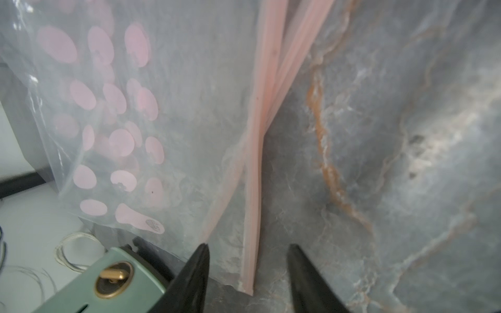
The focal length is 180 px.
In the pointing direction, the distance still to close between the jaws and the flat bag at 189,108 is 6 centimetres.
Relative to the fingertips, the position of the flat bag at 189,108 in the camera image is higher.
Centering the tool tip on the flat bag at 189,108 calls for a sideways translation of 4 centimetres to the left.
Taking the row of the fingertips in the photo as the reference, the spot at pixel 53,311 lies below it.
